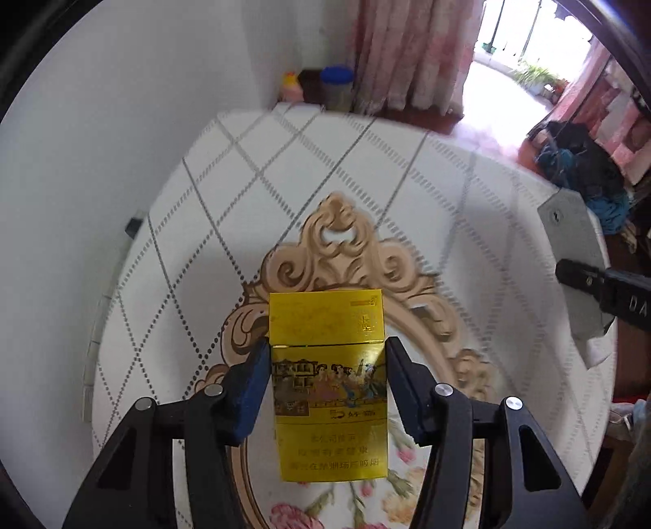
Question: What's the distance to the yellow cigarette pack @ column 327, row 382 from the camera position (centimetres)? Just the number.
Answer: 10.4

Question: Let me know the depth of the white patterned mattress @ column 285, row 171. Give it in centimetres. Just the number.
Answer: 20.5

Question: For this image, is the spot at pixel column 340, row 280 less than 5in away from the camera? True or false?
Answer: False.

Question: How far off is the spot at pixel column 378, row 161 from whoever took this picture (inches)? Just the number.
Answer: 8.2

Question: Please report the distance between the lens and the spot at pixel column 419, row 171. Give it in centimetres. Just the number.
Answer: 20.5

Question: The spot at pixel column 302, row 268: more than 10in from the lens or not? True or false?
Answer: False.

